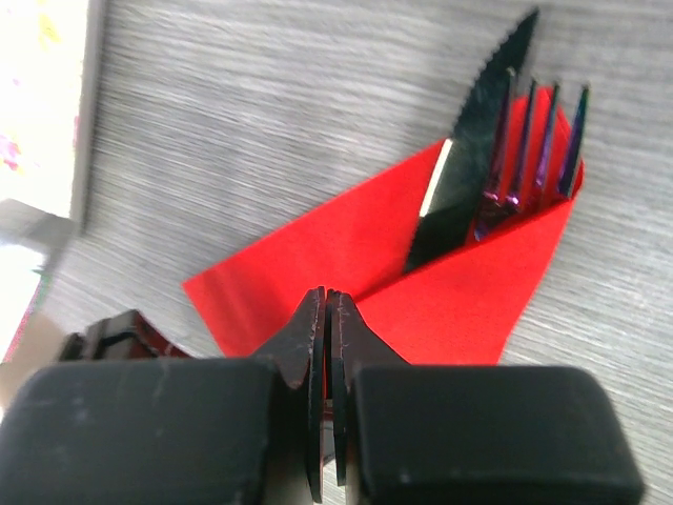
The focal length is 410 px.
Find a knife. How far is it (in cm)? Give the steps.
Position in the image: (449, 204)
Edge pixels: (430, 260), (507, 37)
Apparent size = sqrt((507 - 430)^2 + (260 - 37)^2) = 236 px
Physical size: about 7.9 cm
Distance from the camera = focal length * physical size / apparent size = 410 * 7.9 / 236 = 13.7 cm
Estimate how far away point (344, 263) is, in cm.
18.3
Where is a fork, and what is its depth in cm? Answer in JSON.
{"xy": [506, 202], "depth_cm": 14.0}
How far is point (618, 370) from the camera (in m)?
0.15
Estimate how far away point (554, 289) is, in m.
0.15
